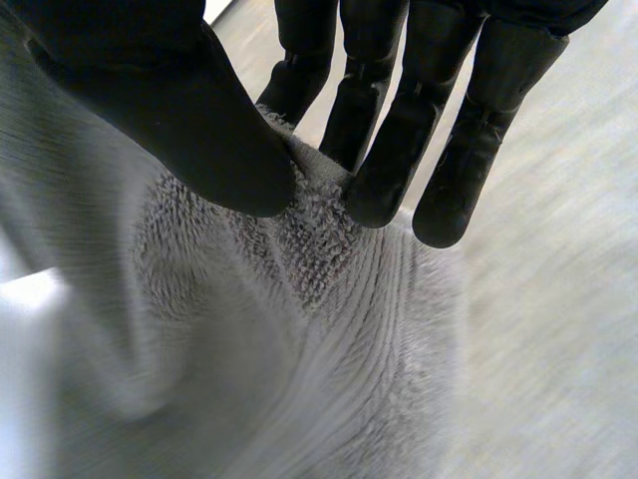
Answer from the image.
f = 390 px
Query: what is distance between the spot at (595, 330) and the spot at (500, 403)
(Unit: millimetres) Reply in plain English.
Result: The straight-line distance between the spot at (595, 330) and the spot at (500, 403) is 148 millimetres.
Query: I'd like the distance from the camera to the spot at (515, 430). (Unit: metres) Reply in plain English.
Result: From the lens, the spot at (515, 430) is about 0.478 metres away.
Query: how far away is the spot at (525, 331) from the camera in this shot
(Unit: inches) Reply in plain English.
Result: The estimated depth of the spot at (525, 331) from the camera is 19.9 inches.
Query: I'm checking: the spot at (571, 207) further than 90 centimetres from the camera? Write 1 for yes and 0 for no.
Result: 0
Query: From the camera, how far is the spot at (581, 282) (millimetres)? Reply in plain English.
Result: The spot at (581, 282) has a depth from the camera of 503 millimetres.
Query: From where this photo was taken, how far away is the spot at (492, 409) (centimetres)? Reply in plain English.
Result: Seen from the camera, the spot at (492, 409) lies at a depth of 49.2 centimetres.
